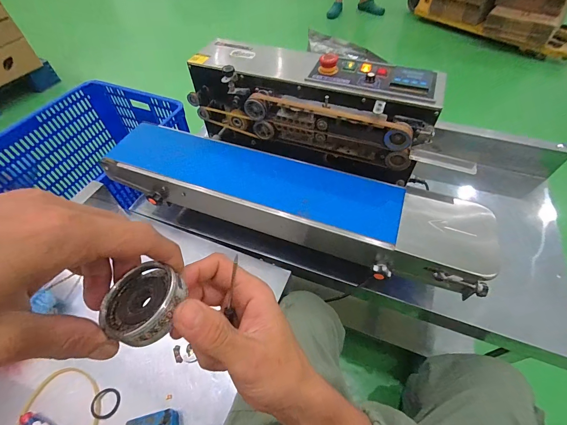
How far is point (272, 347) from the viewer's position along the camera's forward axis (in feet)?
0.629

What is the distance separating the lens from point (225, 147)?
0.659 m

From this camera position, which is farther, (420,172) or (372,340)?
(372,340)

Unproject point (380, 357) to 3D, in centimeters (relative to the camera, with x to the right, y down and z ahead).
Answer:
(31.7, 47.4, 91.6)

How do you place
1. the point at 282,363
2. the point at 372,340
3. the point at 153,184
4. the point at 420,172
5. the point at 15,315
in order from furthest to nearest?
the point at 372,340, the point at 420,172, the point at 153,184, the point at 282,363, the point at 15,315

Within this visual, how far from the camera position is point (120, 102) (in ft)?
3.299

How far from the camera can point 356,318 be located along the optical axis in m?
1.194

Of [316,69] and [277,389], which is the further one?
[316,69]

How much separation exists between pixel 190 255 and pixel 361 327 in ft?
2.883

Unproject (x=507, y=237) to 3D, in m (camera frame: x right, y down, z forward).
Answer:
(0.544, 0.062, 0.682)

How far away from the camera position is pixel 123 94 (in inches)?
37.80

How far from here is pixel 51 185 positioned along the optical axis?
963 mm

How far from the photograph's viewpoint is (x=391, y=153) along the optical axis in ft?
1.877

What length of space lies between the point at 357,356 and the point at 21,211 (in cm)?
101.3

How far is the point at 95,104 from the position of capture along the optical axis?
1.010 m

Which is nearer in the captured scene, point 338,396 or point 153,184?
point 338,396

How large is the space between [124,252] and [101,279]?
53mm

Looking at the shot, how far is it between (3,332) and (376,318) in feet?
3.972

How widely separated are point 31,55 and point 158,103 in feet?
5.658

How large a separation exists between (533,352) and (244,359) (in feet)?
2.057

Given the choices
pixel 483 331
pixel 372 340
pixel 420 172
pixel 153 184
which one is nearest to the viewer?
pixel 483 331

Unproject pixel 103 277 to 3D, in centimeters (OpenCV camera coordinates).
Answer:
(-11.8, 4.2, 18.4)

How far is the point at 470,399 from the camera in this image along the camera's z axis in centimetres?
44.8
